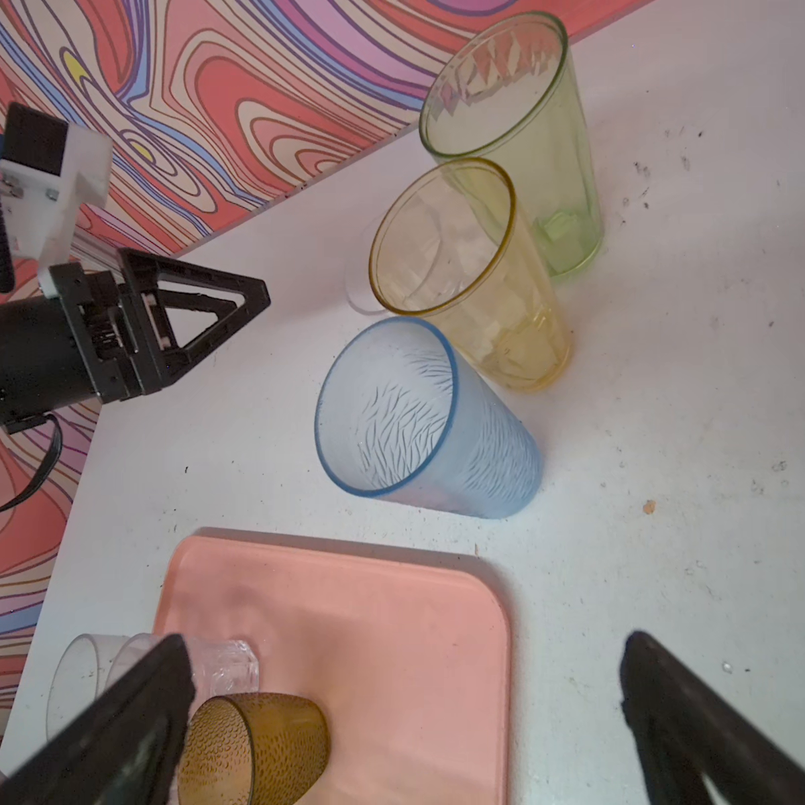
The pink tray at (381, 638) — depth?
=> About 12.8 in.
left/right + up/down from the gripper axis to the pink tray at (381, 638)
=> Left: 0.4 in, down: 7.9 in.
